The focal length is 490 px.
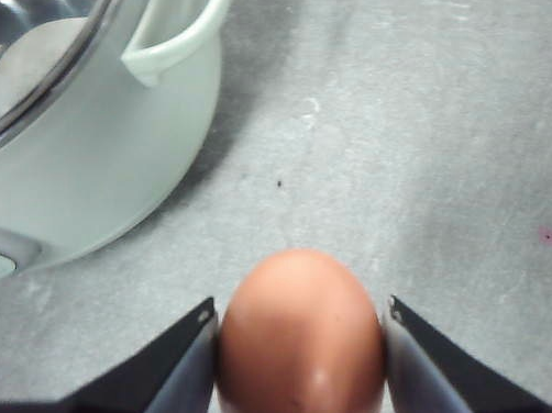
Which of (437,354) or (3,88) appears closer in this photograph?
(437,354)

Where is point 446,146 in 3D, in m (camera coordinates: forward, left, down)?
(0.298, -0.104, -0.037)

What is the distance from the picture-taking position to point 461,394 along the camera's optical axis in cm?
8.2

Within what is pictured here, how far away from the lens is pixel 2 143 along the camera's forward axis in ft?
0.64

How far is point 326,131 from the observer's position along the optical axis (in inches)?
12.45

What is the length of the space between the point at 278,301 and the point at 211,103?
8.08 inches

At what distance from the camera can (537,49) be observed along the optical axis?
30.4cm

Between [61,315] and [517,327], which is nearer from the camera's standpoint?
[517,327]

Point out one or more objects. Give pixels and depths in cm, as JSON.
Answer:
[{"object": "pot", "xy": [105, 162], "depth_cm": 23.6}, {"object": "egg", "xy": [300, 350], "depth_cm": 10.3}]

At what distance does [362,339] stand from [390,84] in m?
0.24

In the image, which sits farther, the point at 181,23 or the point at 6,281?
the point at 6,281

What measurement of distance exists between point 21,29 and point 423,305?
1.089 feet

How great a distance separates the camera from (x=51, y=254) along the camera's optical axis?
272 mm

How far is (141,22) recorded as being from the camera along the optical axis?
0.702 ft

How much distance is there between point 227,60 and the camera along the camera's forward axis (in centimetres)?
34.5

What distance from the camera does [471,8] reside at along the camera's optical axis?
12.64 inches

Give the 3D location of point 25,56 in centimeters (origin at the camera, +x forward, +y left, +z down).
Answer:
(36.3, 17.6, -10.6)

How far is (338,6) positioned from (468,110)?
0.380ft
